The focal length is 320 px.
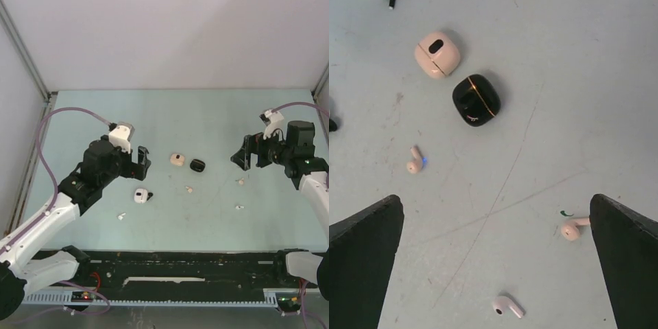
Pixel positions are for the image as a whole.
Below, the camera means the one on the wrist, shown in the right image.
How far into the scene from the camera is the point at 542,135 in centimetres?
32.2

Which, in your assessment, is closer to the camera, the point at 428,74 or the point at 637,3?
the point at 637,3

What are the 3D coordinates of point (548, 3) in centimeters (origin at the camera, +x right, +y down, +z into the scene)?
(6.0, -17.5, 34.2)

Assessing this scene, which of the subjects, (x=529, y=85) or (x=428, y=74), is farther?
(x=428, y=74)

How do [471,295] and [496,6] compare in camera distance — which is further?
[496,6]

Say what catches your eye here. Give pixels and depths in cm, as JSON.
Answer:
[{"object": "white earbud", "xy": [507, 306], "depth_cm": 30.7}, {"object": "beige earbud", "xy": [414, 162], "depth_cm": 35.4}]

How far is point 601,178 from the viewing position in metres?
0.299

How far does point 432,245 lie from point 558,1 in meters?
0.296

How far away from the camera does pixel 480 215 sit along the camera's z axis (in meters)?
0.331

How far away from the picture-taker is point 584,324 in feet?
0.931

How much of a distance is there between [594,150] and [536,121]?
6.5 centimetres

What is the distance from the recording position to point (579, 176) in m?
0.305

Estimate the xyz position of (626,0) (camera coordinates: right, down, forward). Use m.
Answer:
(0.134, -0.165, 0.316)

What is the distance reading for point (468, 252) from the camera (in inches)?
12.96

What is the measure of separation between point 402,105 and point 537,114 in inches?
6.53

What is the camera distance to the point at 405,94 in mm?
384

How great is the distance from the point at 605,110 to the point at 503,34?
0.143 m

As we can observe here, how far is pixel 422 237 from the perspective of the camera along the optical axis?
1.144 feet
